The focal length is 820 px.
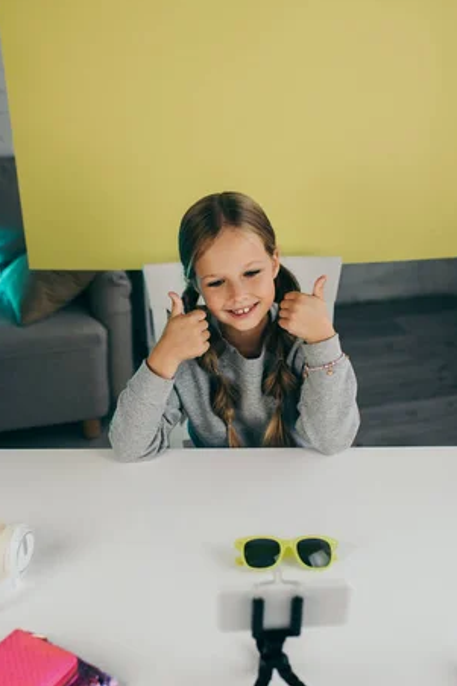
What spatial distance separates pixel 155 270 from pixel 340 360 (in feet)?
1.41

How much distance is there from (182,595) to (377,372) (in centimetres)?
207

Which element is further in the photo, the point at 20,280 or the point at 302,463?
the point at 20,280

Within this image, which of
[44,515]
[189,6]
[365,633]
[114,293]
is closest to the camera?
[365,633]

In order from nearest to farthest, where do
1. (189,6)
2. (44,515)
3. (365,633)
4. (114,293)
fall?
(365,633), (44,515), (189,6), (114,293)

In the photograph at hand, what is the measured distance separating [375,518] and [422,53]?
29.8 inches

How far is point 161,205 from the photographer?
4.67 ft

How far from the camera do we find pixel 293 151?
139 cm

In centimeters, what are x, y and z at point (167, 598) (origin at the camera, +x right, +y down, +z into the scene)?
(-7, 29, 93)

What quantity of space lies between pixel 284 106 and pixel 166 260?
0.34 m

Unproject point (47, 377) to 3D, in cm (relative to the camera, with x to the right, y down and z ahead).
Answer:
(-52, 10, 239)

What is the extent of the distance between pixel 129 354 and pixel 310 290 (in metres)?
1.03

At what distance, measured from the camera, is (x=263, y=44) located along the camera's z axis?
1.33 metres

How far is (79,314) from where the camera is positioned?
2.44 metres

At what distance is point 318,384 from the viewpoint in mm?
1233

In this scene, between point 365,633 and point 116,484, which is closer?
point 365,633

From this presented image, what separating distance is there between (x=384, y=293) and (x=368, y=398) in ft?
3.29

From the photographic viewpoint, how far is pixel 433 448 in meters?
1.25

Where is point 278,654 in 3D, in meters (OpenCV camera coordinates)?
(0.05, 0.31, 0.80)

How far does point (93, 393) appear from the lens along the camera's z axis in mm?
2433

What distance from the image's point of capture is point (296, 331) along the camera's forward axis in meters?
1.19

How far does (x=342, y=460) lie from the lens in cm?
121
